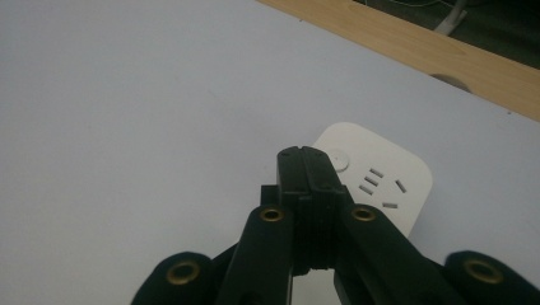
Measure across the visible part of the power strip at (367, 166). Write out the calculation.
Actual size ≈ 6.5 cm
Edges: (322, 135), (422, 204)
Size in pixels = √((422 - 322)² + (204 - 135)²) = 121 px
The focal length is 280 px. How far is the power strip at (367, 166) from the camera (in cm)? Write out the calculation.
Distance = focal length · actual size / size in pixels = 280 · 6.5 / 121 = 15.0 cm
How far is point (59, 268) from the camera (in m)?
0.156
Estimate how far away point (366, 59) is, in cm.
24.9
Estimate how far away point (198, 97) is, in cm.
22.6
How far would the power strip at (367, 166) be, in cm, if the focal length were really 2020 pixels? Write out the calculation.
Distance = focal length · actual size / size in pixels = 2020 · 6.5 / 121 = 108.5 cm
